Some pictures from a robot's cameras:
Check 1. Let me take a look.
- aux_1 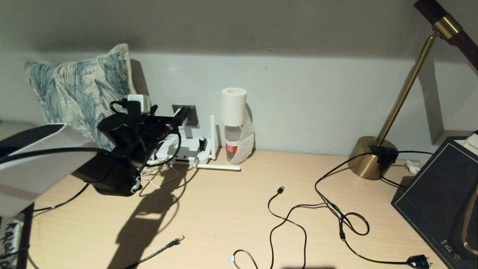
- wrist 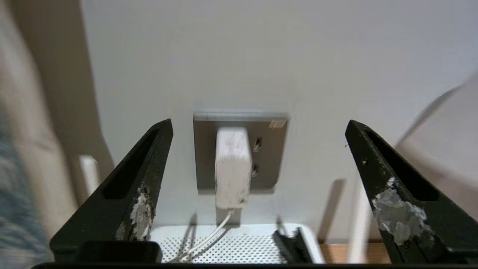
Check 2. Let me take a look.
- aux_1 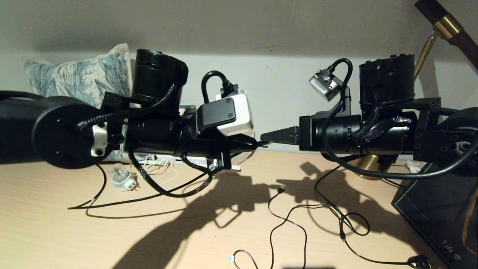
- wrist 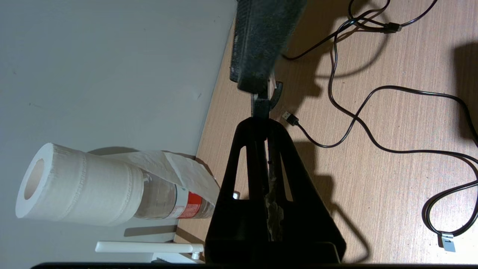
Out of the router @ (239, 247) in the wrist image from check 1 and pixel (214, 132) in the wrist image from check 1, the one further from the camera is the router @ (239, 247) in the wrist image from check 1.
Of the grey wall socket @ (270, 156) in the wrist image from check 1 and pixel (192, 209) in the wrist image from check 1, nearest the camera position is the grey wall socket @ (270, 156) in the wrist image from check 1.
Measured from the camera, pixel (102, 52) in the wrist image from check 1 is 0.216m away.
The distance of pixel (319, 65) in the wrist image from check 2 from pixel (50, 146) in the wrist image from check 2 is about 0.408m.
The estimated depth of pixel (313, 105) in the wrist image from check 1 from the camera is 0.253m.
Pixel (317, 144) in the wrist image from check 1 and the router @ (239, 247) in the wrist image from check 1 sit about 0.153m from each other.
